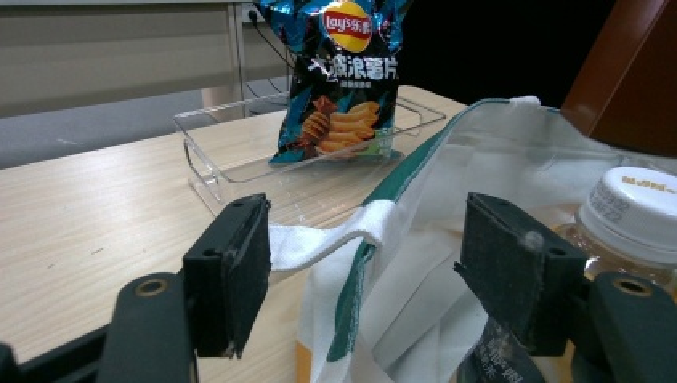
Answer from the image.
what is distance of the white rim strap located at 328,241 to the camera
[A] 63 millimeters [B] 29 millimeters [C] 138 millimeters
[C] 138 millimeters
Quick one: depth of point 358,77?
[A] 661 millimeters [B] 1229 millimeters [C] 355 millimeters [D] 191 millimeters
[C] 355 millimeters
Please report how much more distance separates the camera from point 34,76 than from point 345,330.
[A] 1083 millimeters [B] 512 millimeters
[A] 1083 millimeters
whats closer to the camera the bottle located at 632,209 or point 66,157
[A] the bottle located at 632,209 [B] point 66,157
[A] the bottle located at 632,209
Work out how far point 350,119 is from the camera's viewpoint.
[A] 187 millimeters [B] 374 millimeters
[B] 374 millimeters
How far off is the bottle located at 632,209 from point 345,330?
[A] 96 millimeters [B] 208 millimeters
[A] 96 millimeters
